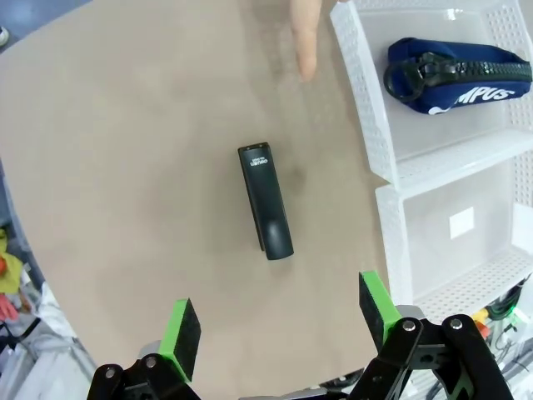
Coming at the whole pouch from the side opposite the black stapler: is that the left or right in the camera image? right
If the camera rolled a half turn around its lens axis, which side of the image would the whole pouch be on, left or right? left
